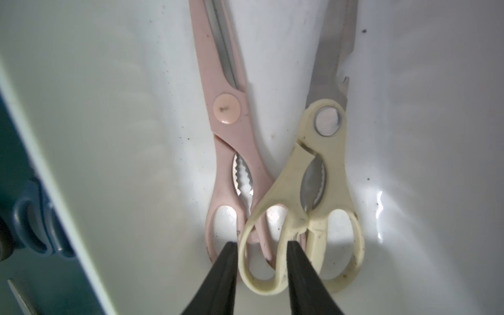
- the blue scissors located at column 48, row 242 sideways distance from gripper: 20 centimetres left.
- EE vertical move in image to aim at the cream scissors located at column 321, row 136: Up.
- the cream scissors located at column 321, row 136 lateral offset from the jaws: 3 centimetres right.
- forward gap from the jaw tips along the gripper's axis to the blue scissors located at column 48, row 242: 5 centimetres.
